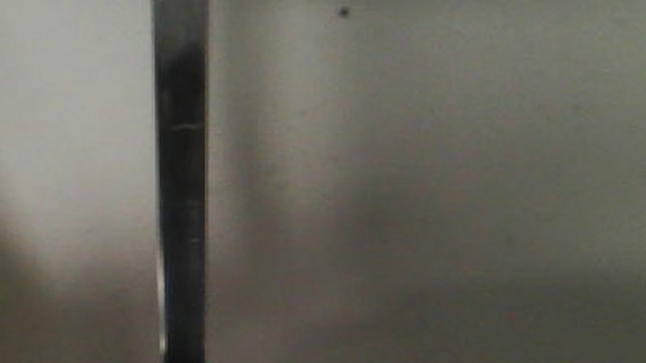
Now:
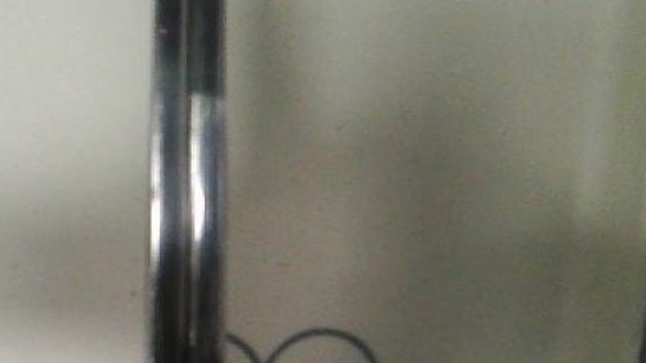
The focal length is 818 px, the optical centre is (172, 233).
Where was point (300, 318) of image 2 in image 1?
out of view
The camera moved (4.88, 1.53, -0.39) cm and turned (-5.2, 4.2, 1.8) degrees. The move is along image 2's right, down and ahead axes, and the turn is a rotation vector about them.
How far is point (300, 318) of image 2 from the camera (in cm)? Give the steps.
In image 1: out of view, so can't triangulate
Depth ≈ 15.3 cm
